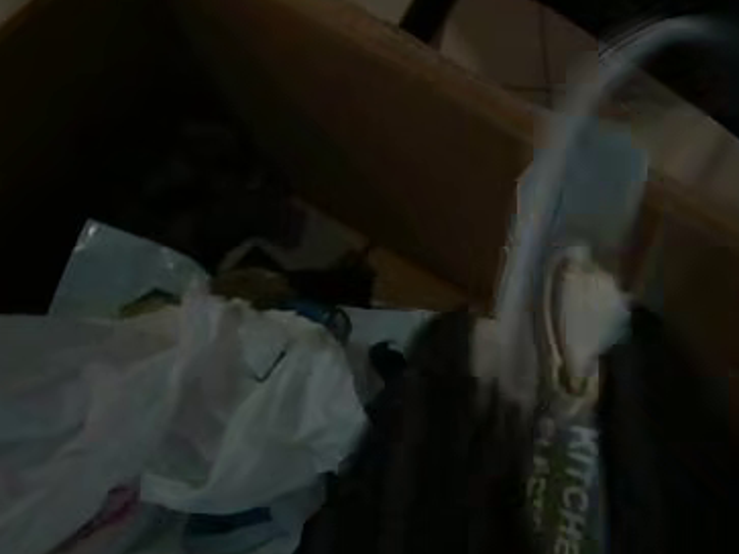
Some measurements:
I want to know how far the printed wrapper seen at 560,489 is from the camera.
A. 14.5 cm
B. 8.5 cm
B. 8.5 cm
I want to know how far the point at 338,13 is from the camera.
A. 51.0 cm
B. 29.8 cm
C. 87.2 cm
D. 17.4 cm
B. 29.8 cm
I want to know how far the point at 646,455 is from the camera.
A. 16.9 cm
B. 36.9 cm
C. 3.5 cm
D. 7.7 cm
D. 7.7 cm
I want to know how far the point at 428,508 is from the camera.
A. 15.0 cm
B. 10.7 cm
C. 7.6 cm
C. 7.6 cm
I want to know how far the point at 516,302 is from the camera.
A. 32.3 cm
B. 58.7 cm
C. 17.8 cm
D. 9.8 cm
D. 9.8 cm
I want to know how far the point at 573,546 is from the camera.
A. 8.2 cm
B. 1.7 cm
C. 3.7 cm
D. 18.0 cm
A. 8.2 cm
